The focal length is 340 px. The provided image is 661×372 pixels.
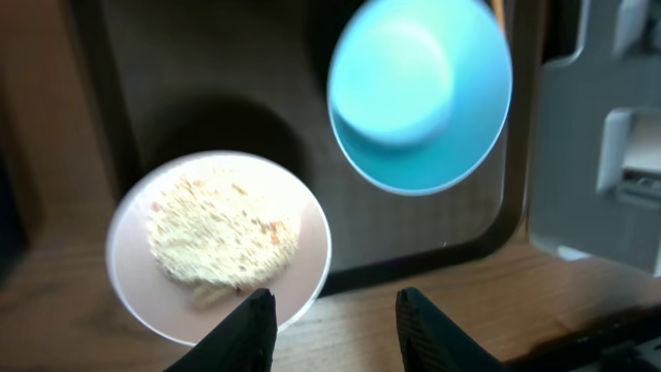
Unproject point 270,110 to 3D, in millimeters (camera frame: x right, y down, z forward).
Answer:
(-41, -50, 220)

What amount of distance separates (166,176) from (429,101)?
0.181 metres

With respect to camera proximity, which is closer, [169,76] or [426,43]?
[169,76]

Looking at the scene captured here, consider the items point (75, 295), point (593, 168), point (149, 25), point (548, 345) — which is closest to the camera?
point (149, 25)

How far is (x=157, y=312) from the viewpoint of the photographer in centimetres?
19.7

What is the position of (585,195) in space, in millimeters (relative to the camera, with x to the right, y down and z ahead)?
(189, 7, 249)

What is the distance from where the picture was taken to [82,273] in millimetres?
215

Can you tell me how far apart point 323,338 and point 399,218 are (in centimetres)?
11.9

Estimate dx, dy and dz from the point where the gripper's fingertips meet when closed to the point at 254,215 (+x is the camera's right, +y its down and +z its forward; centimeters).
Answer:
(-5.2, -1.4, 12.9)

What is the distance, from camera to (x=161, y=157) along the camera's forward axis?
0.687ft

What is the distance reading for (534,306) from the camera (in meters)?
0.338

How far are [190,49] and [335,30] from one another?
9.0 cm

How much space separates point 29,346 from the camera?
0.218 meters

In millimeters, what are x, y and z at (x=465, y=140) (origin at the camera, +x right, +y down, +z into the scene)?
(88, -31, 222)

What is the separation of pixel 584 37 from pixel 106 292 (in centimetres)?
36.6

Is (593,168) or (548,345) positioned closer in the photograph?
(593,168)

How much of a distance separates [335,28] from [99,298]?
0.777 feet

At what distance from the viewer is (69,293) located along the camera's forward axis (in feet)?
0.708

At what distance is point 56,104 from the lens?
0.187 metres

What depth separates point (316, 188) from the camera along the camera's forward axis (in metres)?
0.243

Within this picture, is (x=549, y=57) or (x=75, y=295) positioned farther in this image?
(x=549, y=57)

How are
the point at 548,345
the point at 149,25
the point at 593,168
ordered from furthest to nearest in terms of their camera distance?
the point at 548,345, the point at 593,168, the point at 149,25

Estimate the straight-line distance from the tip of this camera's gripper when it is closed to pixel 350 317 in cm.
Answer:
20.2

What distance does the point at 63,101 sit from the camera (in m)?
0.188

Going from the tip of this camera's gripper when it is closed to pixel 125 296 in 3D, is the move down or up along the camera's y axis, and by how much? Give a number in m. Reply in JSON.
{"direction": "down", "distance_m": 0.025}

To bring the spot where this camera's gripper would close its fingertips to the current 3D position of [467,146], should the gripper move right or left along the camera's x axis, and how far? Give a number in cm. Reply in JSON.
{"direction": "right", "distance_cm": 8.9}

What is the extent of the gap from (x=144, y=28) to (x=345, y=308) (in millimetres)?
241
